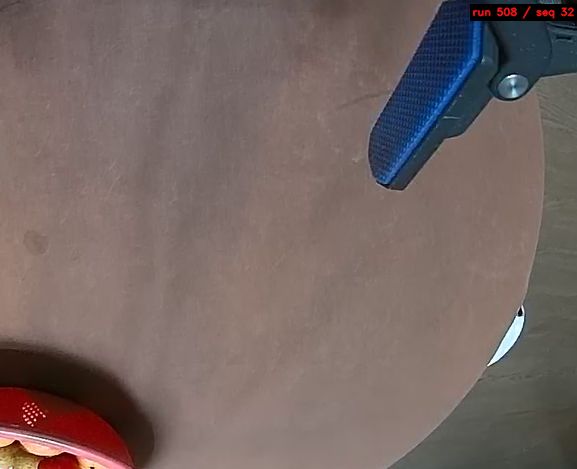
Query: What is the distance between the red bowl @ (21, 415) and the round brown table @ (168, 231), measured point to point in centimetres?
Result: 13.5 centimetres
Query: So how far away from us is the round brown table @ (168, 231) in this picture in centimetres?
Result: 20.5 centimetres
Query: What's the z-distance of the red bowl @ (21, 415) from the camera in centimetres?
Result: 20.5 centimetres
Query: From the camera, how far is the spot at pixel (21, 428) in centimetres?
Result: 18.5 centimetres
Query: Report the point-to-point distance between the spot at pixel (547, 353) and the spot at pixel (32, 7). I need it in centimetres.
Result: 154.5 centimetres
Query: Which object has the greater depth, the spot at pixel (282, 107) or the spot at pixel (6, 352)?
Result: The spot at pixel (6, 352)
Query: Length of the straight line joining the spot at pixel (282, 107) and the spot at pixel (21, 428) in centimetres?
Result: 19.9 centimetres
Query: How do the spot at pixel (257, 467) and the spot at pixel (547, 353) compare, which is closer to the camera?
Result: The spot at pixel (257, 467)
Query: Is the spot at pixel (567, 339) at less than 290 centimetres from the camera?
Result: Yes
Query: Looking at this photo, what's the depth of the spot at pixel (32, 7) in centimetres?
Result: 13.6 centimetres
